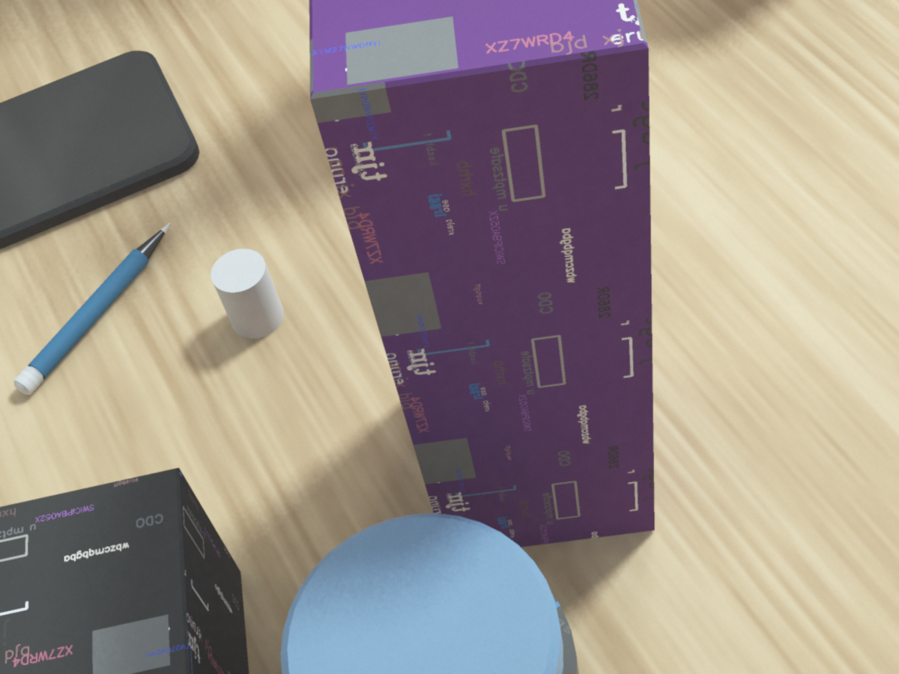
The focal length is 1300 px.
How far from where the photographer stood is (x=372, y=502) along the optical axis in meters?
0.418

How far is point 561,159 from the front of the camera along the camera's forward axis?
265mm

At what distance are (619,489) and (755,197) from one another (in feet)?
0.485

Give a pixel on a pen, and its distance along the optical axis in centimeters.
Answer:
(87, 315), 47.1 centimeters

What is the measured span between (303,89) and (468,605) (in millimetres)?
303

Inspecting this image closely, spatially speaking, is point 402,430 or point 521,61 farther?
point 402,430

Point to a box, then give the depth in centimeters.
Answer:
[504,246], 28.6 centimeters

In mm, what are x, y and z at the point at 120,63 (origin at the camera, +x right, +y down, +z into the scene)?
(-139, -116, 550)

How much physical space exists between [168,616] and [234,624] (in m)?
0.055

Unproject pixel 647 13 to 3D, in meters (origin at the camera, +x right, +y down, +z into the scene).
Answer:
(0.082, -0.134, 0.537)

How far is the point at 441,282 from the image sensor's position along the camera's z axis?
29.4cm

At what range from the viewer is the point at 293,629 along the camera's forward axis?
292 mm

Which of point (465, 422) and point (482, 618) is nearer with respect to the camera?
point (482, 618)

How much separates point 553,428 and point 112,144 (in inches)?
10.19

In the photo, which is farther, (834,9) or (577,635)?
(834,9)

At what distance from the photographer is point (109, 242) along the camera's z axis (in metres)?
0.501

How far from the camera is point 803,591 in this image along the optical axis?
381 mm

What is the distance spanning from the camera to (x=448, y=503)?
37.5 cm

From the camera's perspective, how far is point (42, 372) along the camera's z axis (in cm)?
46.0
